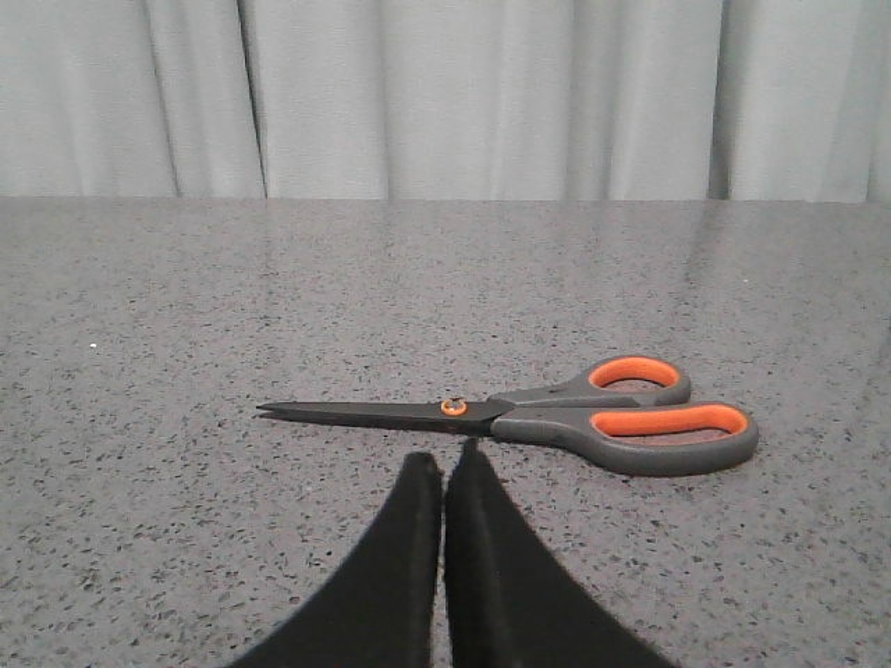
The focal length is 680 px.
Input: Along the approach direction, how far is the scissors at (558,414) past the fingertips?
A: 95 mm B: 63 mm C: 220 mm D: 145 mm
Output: D
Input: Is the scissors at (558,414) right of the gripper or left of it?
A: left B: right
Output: B
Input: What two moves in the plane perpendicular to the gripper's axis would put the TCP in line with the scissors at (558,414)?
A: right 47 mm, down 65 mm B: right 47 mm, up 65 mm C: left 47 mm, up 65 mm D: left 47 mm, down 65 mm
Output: A
